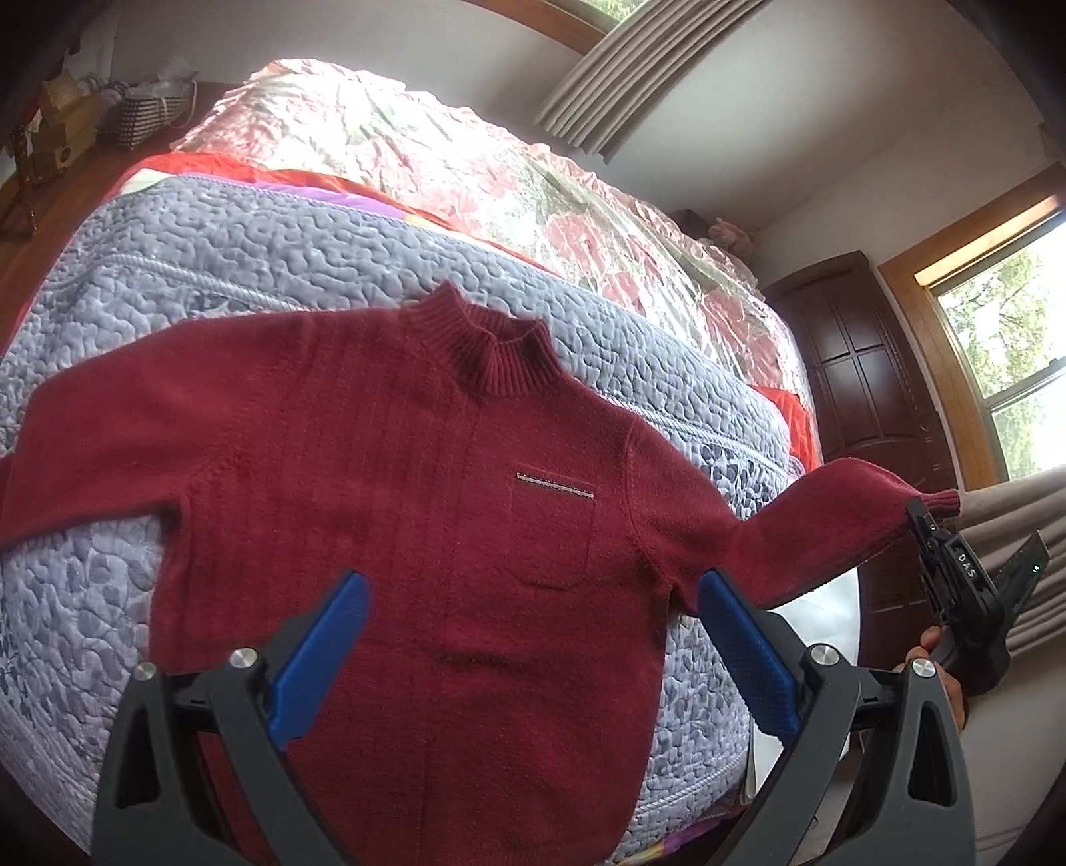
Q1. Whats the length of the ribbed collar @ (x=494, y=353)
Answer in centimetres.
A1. Somewhere around 16.6 centimetres.

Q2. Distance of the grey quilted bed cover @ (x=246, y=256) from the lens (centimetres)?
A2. Roughly 29.3 centimetres.

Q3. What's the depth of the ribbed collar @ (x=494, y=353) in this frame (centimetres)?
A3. Roughly 38.8 centimetres.

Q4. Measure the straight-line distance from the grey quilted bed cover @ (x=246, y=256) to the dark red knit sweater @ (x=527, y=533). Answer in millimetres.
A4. Roughly 390 millimetres.

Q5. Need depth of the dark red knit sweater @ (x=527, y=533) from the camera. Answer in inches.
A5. It's roughly 14.6 inches from the lens.

